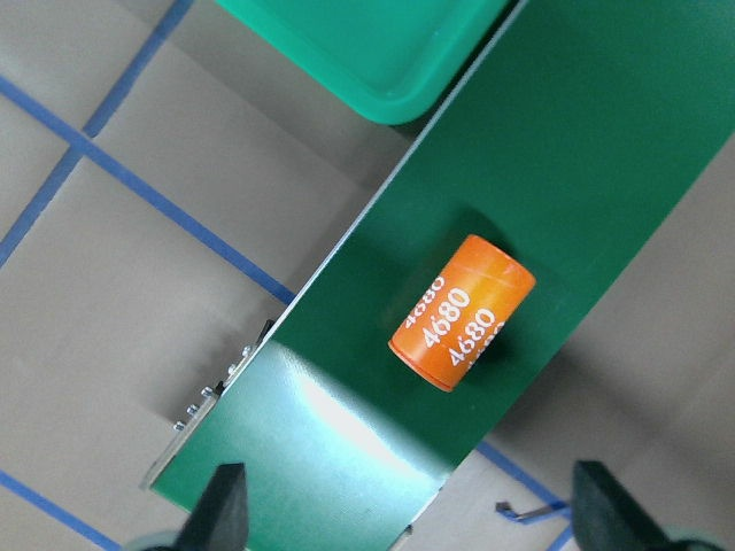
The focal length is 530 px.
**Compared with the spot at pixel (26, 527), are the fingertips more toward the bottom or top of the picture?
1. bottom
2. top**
2. top

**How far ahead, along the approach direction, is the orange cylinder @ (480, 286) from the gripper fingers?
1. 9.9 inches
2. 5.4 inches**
2. 5.4 inches

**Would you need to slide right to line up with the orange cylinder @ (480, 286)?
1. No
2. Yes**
2. Yes

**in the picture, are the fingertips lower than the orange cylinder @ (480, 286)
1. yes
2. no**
1. yes

